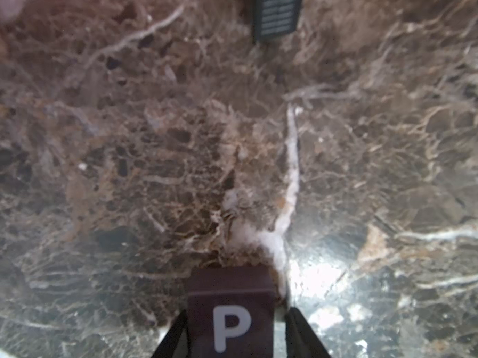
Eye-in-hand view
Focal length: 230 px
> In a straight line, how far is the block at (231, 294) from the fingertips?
2.5 centimeters
